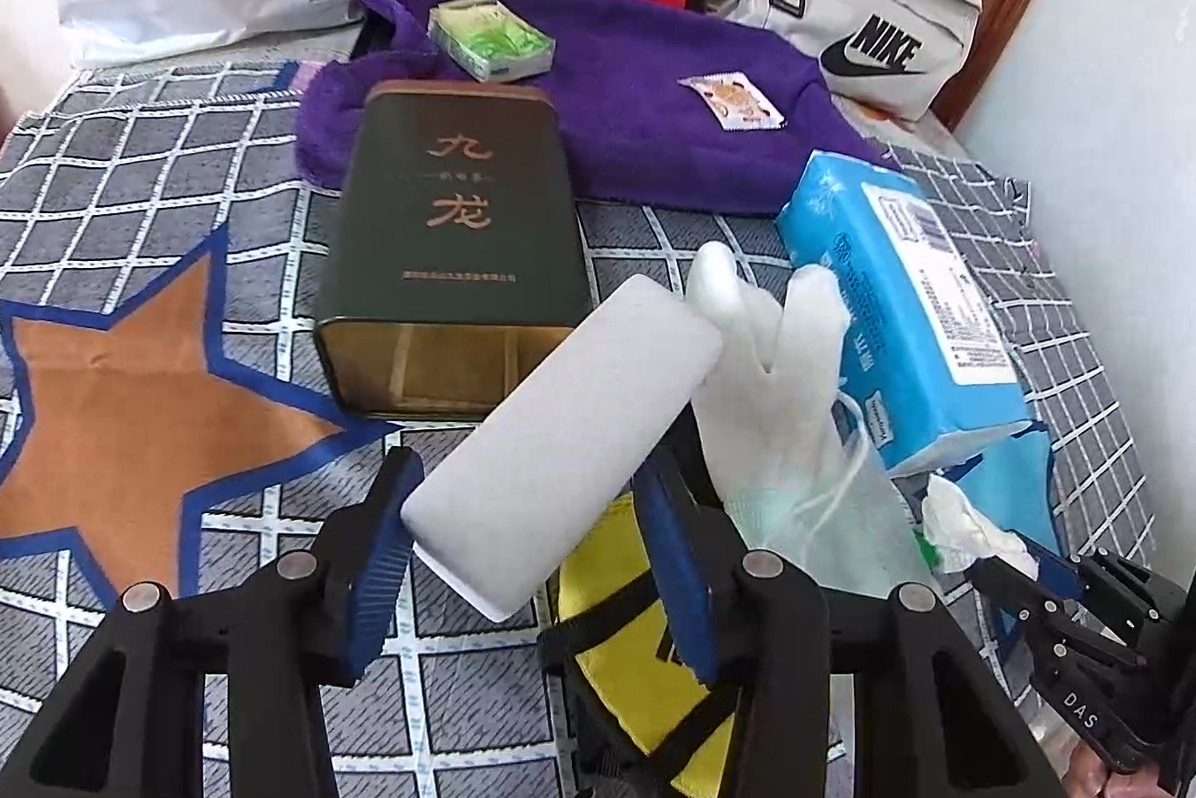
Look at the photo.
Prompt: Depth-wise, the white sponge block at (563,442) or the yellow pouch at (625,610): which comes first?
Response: The white sponge block is nearer the lens.

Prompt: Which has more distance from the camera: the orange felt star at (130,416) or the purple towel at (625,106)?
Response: The farther one is the purple towel.

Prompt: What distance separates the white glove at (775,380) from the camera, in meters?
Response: It's 0.169 m away.

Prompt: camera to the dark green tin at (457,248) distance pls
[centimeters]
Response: About 15.4 cm from the camera.

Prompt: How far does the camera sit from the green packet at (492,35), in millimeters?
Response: It's 299 mm away.

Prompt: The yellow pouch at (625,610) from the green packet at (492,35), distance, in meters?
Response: Approximately 0.307 m.

